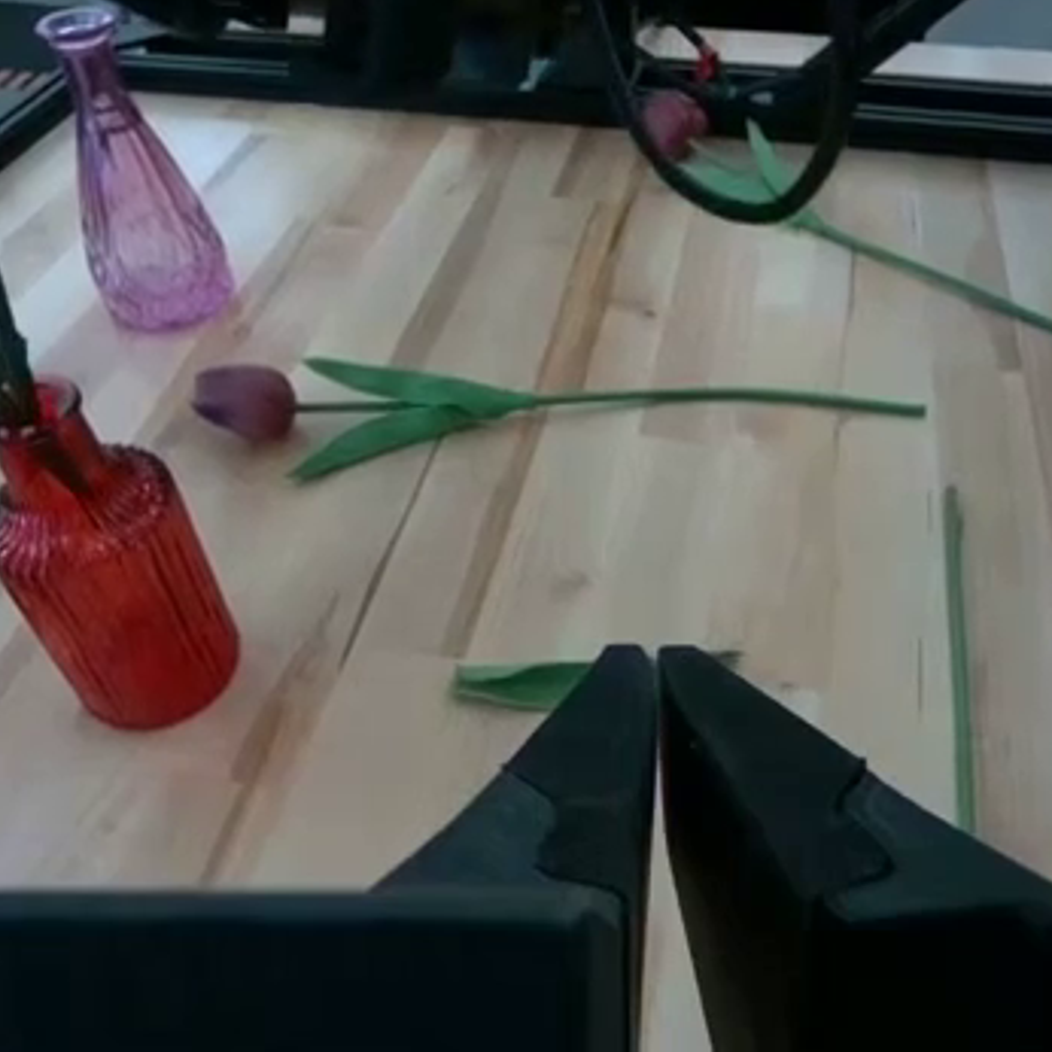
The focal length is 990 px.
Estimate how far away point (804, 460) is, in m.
0.44
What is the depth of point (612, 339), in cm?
50.1
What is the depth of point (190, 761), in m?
0.34
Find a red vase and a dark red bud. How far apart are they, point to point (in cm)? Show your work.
Red vase: pixel (92, 551), depth ≈ 29.3 cm
Dark red bud: pixel (241, 399), depth ≈ 43.5 cm
Gap across the image ≈ 6.2 cm
Depth gap = 43.5 - 29.3 = 14.2 cm
Straight-line distance = √(gap across the image² + depth gap²) = √(6.2² + 14.2²) = 15.5 cm
